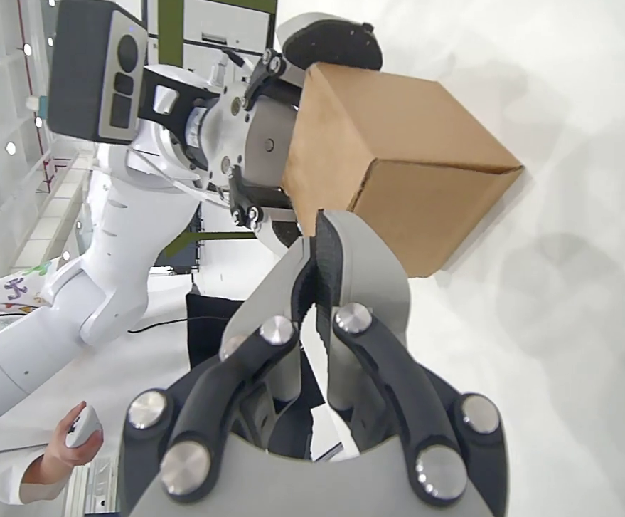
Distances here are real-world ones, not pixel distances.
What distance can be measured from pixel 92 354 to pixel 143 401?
0.813 m

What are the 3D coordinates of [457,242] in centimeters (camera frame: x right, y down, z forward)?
(7.9, -0.9, 17.9)

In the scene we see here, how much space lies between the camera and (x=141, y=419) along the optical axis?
0.221ft

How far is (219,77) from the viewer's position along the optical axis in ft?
0.829

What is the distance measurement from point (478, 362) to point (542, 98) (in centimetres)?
13.5

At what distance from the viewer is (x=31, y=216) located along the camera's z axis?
5919 millimetres

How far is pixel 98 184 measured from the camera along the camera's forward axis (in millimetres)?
341

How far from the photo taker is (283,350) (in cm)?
8.2

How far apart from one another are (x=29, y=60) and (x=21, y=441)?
7640mm

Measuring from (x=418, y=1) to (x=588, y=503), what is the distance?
274 millimetres

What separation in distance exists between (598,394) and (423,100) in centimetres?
15.0

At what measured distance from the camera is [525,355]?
15.3 cm

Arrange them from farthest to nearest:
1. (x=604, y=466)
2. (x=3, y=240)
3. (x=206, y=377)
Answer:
1. (x=3, y=240)
2. (x=604, y=466)
3. (x=206, y=377)

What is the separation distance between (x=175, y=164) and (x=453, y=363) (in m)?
0.261

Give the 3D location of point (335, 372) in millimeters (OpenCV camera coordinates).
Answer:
(6, 29, 88)

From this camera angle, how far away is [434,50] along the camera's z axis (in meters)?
0.184

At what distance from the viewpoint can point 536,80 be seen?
13.0cm

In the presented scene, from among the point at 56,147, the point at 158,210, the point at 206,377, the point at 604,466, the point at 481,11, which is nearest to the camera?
the point at 206,377

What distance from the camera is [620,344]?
11.3 cm

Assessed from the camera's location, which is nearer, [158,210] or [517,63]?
[517,63]

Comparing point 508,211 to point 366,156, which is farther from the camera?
point 508,211

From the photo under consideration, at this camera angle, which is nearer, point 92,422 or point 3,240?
point 92,422

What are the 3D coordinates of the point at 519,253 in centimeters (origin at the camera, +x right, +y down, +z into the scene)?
(9.6, -0.2, 15.0)
